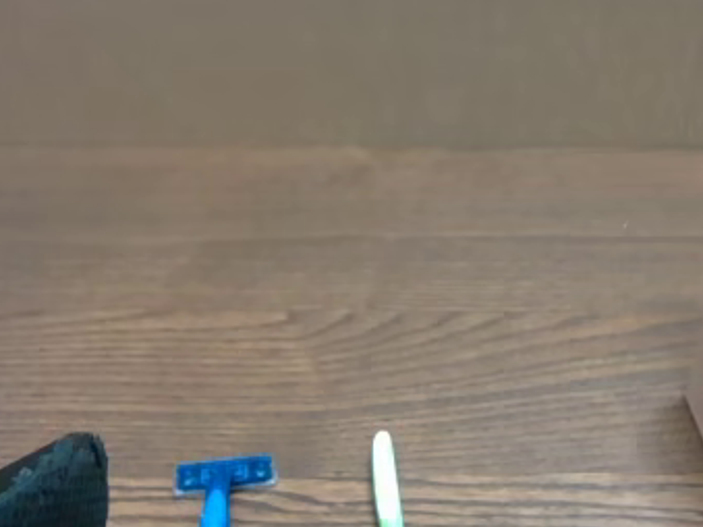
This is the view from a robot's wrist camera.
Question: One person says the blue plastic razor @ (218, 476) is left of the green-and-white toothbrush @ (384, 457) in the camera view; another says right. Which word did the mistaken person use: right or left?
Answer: Right.

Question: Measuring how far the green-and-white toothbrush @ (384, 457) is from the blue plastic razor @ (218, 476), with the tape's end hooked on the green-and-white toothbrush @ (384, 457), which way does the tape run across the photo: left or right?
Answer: Left.

